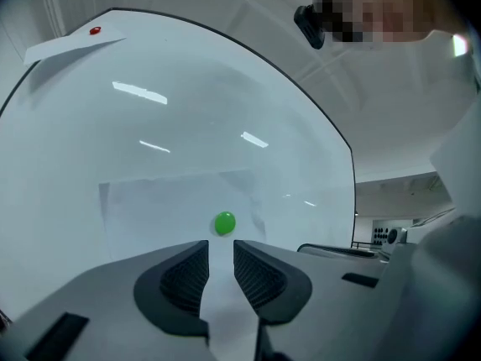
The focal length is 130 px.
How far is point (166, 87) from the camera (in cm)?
15.7
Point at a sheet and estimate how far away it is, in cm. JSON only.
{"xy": [157, 214], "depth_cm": 13.5}
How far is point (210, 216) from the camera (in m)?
0.161
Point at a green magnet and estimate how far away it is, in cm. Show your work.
Position in the image: (225, 223)
Edges: (225, 211), (225, 234)
Size in pixels = 234 - 211 = 23 px
True size ≈ 3.1 cm
Distance from the camera = focal length * true size / size in pixels = 130 * 3.1 / 23 = 17.5 cm
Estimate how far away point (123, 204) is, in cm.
11.9
